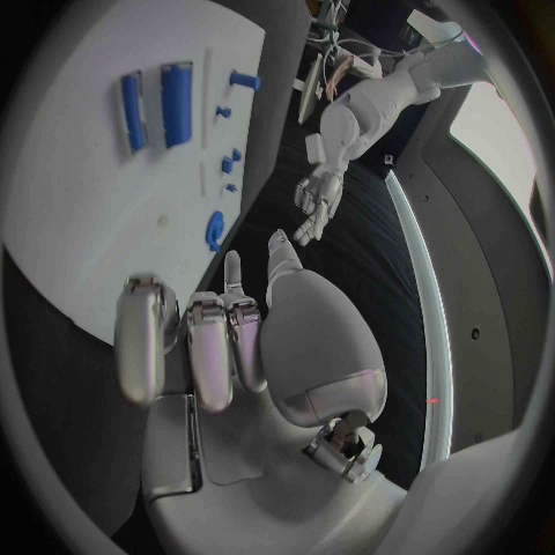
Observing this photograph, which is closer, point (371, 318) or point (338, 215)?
point (371, 318)

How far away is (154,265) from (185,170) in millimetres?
106

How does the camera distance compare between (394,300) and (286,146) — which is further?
(286,146)

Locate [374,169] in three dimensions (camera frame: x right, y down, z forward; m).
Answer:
(1.795, -1.550, 2.178)

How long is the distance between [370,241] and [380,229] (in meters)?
0.342

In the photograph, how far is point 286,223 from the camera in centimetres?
105.0

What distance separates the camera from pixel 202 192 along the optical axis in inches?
8.82

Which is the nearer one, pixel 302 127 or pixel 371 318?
pixel 371 318

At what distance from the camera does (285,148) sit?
1615mm

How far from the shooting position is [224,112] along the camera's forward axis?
0.520 ft

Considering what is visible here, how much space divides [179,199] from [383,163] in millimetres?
3188

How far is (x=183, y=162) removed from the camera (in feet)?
0.509

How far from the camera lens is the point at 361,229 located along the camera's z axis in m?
1.275

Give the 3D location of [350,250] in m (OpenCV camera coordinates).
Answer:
(0.597, -0.169, 1.105)

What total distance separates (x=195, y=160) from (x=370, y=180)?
2.628m

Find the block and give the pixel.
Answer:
(176, 103)

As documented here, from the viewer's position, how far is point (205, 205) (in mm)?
248

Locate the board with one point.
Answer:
(82,208)

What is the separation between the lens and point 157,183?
0.424 feet
